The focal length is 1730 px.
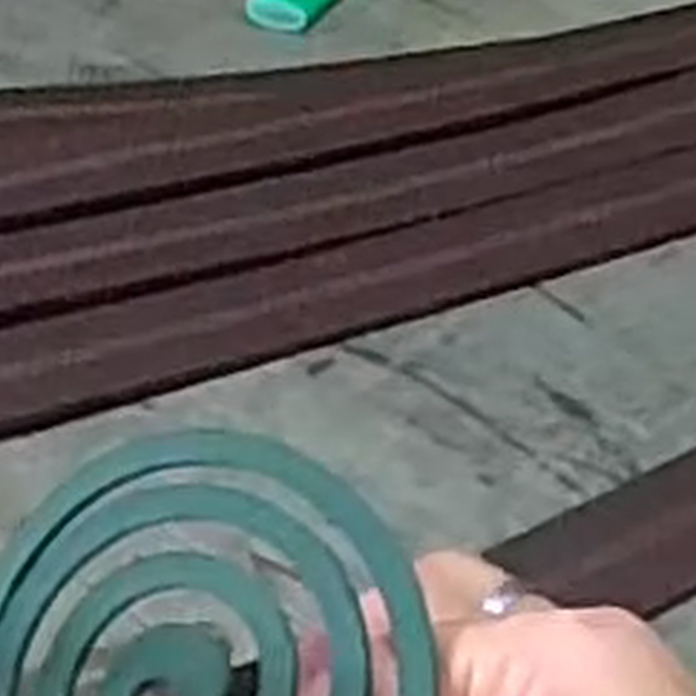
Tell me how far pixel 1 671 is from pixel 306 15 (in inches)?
12.67

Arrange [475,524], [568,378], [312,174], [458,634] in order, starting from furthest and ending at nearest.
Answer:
[312,174]
[568,378]
[475,524]
[458,634]

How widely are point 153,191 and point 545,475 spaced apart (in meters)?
0.150

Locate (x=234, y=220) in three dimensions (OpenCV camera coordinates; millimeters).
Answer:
(-32, -36, 490)

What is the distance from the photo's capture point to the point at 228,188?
0.505 meters

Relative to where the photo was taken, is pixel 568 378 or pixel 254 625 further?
pixel 568 378

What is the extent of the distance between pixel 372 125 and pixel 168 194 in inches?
3.05

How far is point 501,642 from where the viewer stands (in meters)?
0.282

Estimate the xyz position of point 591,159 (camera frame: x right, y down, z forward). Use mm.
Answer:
(73, -57, 532)

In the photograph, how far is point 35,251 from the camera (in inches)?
18.31

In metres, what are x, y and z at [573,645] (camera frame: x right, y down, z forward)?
(0.035, 0.047, 0.276)

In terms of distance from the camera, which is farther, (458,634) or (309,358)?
(309,358)

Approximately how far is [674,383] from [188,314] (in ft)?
0.416

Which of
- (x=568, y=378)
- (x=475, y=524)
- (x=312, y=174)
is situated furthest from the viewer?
(x=312, y=174)

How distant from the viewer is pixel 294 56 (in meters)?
0.582

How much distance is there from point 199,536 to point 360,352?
0.490 feet

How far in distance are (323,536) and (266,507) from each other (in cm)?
1.3

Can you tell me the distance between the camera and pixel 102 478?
0.326m

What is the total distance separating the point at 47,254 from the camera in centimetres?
46.5

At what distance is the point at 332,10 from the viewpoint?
1.974ft

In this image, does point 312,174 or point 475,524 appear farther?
point 312,174

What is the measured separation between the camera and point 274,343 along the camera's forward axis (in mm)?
454

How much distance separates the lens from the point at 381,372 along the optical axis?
0.449 metres
